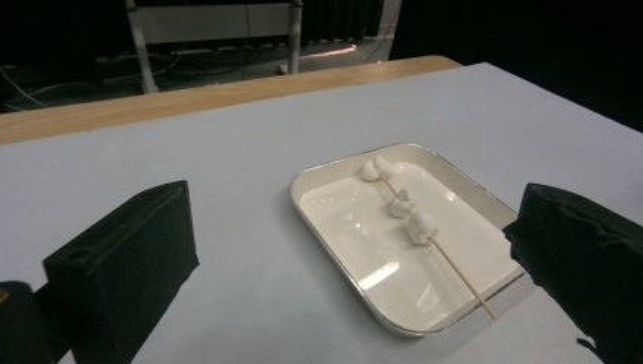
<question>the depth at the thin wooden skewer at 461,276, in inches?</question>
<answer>8.1 inches</answer>
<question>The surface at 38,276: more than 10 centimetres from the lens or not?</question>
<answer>yes</answer>
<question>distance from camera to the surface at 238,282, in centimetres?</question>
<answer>20.5 centimetres</answer>
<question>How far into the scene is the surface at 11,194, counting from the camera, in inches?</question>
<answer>9.4 inches</answer>
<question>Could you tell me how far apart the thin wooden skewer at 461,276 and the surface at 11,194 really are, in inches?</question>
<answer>12.6 inches</answer>
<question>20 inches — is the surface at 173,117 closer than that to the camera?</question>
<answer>yes</answer>
